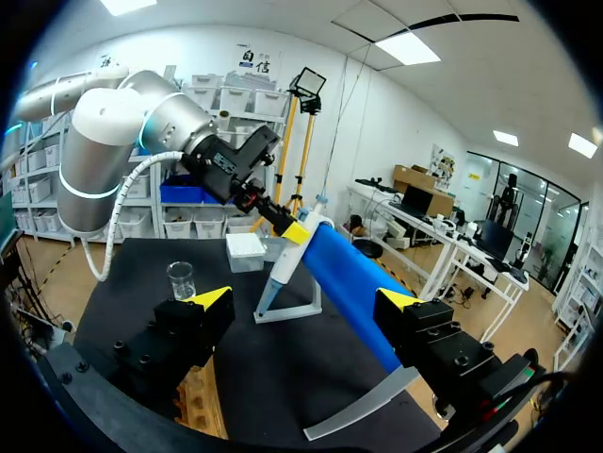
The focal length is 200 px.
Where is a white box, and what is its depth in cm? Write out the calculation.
Position in the image: (246, 252)
Endpoints: (227, 253), (265, 251)
Apparent size = √((265 - 227)² + (253 - 251)²) = 38 px
Real size ≈ 11.0 cm
Distance from the camera = focal length · real size / apparent size = 200 · 11.0 / 38 = 57.9 cm
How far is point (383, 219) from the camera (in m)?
2.92
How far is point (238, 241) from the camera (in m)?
0.59
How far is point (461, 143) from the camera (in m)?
3.75
